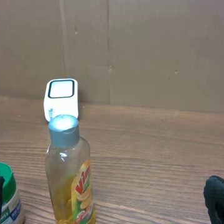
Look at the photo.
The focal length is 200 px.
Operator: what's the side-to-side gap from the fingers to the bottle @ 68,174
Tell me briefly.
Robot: Around 0.043 m left.
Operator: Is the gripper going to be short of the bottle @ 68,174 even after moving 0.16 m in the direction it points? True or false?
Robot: false
